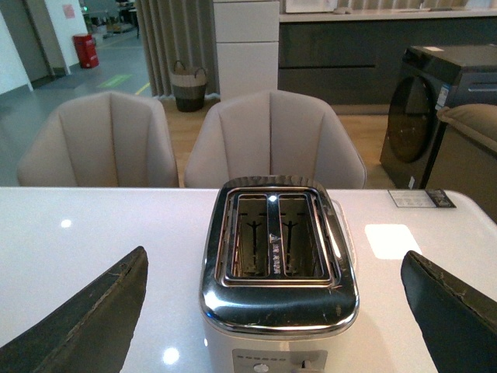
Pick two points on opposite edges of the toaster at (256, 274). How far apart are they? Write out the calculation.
Real size ≈ 14.8 cm
Edges: (202, 274), (353, 274)
Size in the image = 353 - 202 = 151 px
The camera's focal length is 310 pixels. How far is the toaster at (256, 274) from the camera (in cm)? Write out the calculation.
Depth = focal length × real size / size in the image = 310 × 14.8 / 151 = 30.4 cm
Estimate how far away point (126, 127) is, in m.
0.944
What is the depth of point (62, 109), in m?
0.933
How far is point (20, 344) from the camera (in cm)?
6.1
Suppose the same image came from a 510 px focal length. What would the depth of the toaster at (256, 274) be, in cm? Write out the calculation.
Depth = focal length × real size / size in the image = 510 × 14.8 / 151 = 50.0 cm
